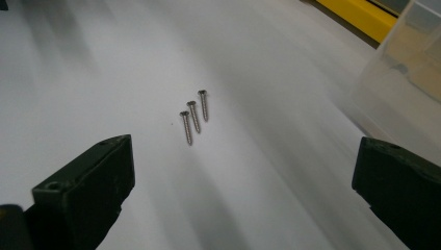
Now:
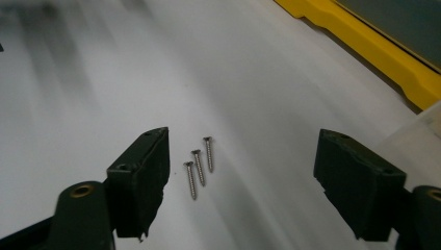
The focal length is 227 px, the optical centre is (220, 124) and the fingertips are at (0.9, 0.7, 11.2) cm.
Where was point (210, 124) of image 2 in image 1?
[204, 81]
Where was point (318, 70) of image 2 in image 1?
[308, 35]
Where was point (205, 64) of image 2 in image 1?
[200, 32]
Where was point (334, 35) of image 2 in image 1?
[322, 6]
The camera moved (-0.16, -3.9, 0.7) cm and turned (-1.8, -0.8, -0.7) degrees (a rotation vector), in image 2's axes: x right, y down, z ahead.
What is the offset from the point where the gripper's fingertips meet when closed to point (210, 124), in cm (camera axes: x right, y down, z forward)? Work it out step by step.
In image 1: (204, 81)
Lens distortion: small
With the camera's turn undone = (204, 81) rotated by (1.8, 0.8, 0.7) degrees = (208, 73)
Disparity in y = 73 − 124 = -51 px
Pixels from centre = 73 − 124 = -51 px
Depth = (focal length × move down − pixels from centre × move ahead) ÷ disparity = (227 × (-3.9) − (-51) × 0.7) ÷ (-51) = (-885.3 − (-35.7)) ÷ (-51) = -849.6 ÷ (-51) = 16.7 cm
Right of the camera = (x − centre x) × depth ÷ focal length = (210 − 220) × 16.7 ÷ 227 = -0.7 cm
Down from the camera = (y − centre y) × depth ÷ focal length = (124 − 124) × 16.7 ÷ 227 = 0.0 cm
From the fingertips = (right, down, depth) − fingertips = (-0.7, 0.0, 16.7) − (0.9, 0.7, 11.2) = (-1.6, -0.7, 5.5) cm
Between the fingers? no
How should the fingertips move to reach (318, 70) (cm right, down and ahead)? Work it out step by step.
In image 1: (308, 35)
Lens distortion: small
With the camera's turn undone = (308, 35) rotated by (1.8, 0.8, 0.7) degrees = (314, 27)
Disparity in y = 27 − 70 = -43 px
Pixels from centre = 27 − 124 = -97 px
Depth = (focal length × move down − pixels from centre × move ahead) ÷ disparity = (227 × (-3.9) − (-97) × 0.7) ÷ (-43) = (-885.3 − (-67.9)) ÷ (-43) = -817.4 ÷ (-43) = 19.0 cm
Right of the camera = (x − centre x) × depth ÷ focal length = (318 − 220) × 19.0 ÷ 227 = 8.2 cm
Down from the camera = (y − centre y) × depth ÷ focal length = (70 − 124) × 19.0 ÷ 227 = -4.5 cm
From the fingertips = (right, down, depth) − fingertips = (8.2, -4.5, 19.0) − (0.9, 0.7, 11.2) = (7.3, -5.2, 7.8) cm
Between the fingers? no
